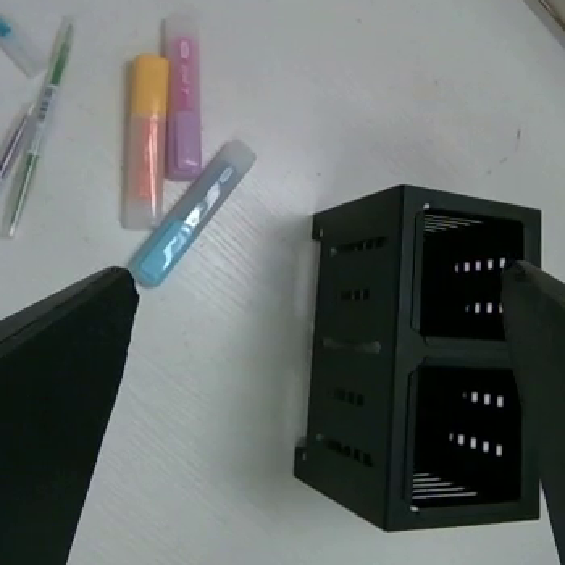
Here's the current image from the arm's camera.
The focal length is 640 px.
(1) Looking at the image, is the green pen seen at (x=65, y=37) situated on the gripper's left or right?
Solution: left
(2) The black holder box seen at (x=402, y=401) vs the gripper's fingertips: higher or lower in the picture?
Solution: lower
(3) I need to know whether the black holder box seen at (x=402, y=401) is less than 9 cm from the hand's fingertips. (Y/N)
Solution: N
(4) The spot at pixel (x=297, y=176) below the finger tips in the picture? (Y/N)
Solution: N
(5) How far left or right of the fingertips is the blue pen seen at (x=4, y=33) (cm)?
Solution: left by 20.6 cm
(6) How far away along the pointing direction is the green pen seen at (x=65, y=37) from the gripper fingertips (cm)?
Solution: 27.2 cm
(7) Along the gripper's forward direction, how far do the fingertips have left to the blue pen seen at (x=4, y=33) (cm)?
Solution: 25.7 cm
